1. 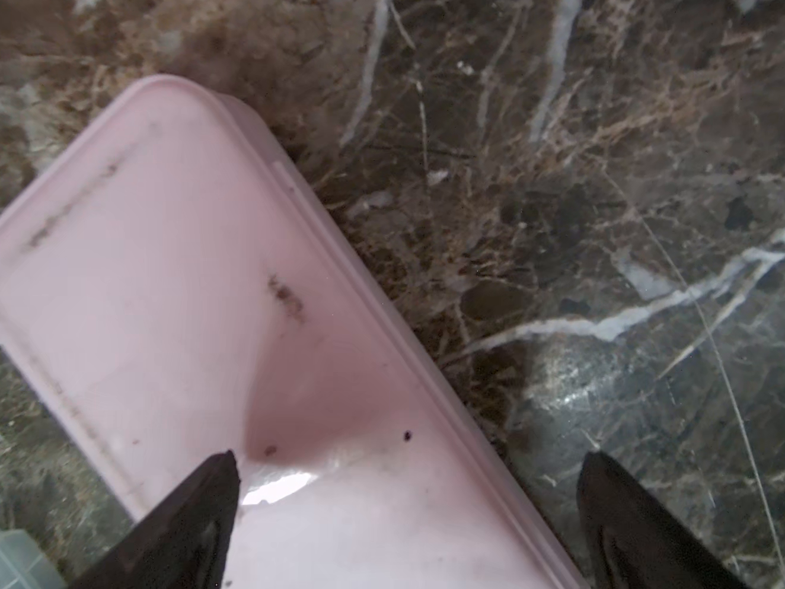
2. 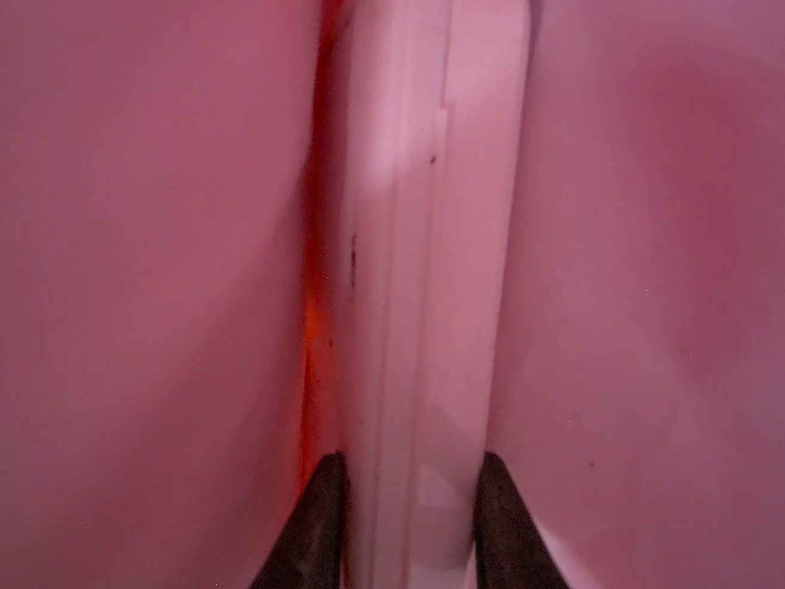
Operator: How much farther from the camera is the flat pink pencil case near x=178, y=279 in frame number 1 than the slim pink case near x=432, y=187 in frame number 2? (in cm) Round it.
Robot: 3 cm.
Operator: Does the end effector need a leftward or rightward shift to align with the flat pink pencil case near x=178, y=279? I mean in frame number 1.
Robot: Left.
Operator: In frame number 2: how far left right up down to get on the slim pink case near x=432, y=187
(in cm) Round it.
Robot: Right 1 cm, up 6 cm.
